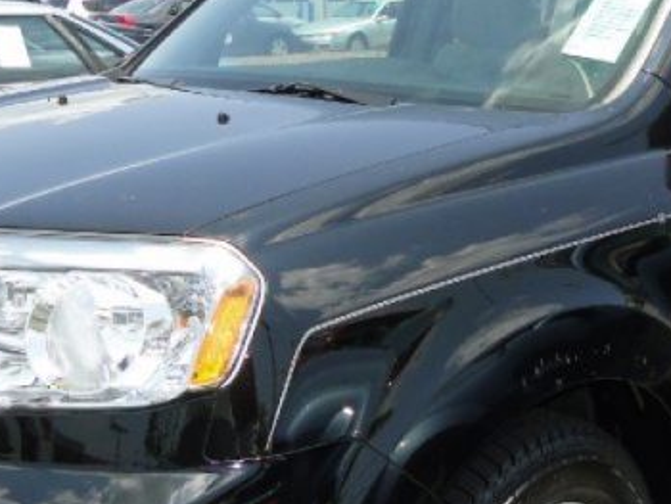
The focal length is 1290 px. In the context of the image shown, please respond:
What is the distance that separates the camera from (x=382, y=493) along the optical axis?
6.82ft

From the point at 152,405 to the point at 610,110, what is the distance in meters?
1.23

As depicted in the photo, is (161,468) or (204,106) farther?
(204,106)

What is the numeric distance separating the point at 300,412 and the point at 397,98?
43.9 inches

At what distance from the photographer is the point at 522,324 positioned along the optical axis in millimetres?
2310

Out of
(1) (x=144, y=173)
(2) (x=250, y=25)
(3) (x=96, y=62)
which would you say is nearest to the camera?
(1) (x=144, y=173)

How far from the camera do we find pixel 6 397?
2086 mm

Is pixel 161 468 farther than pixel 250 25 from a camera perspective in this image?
No

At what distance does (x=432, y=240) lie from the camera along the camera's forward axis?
2.29m

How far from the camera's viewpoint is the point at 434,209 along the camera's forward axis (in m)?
2.33

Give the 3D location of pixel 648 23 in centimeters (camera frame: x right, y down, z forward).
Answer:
(70, -51, 286)

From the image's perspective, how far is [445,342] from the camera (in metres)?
2.21

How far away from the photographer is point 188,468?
6.55ft

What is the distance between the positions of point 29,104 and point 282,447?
148cm

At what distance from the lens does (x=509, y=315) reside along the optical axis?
230cm

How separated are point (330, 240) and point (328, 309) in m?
0.14

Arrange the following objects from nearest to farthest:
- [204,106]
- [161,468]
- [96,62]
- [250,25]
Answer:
[161,468]
[204,106]
[250,25]
[96,62]

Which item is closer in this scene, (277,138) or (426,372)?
(426,372)

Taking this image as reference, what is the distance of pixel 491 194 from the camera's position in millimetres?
2422

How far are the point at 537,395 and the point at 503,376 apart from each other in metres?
0.10

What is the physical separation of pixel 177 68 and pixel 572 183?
1377 millimetres

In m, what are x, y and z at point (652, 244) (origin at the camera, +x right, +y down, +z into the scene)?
(0.66, -0.02, 2.63)

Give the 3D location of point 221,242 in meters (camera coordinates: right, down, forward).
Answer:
(-0.18, -0.01, 2.09)
